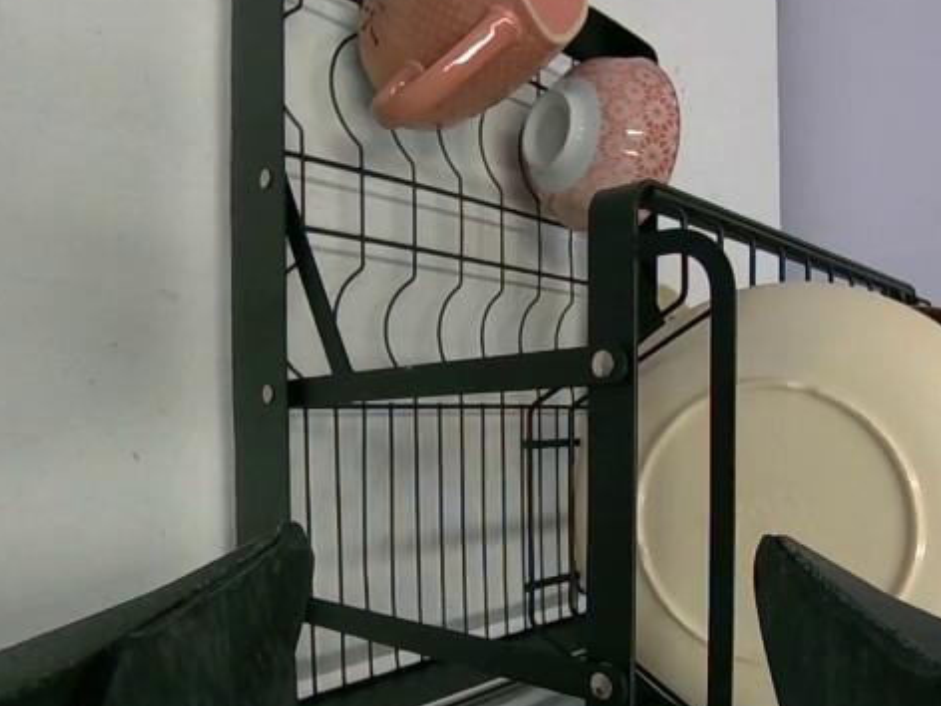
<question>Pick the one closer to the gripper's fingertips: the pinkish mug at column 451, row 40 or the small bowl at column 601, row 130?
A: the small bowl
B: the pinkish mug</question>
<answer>B</answer>
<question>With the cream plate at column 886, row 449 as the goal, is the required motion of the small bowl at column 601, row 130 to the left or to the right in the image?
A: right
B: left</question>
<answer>A</answer>
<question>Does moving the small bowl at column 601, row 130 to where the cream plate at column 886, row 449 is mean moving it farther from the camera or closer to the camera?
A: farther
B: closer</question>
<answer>B</answer>
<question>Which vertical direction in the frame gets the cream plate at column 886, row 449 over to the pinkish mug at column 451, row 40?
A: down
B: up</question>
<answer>B</answer>
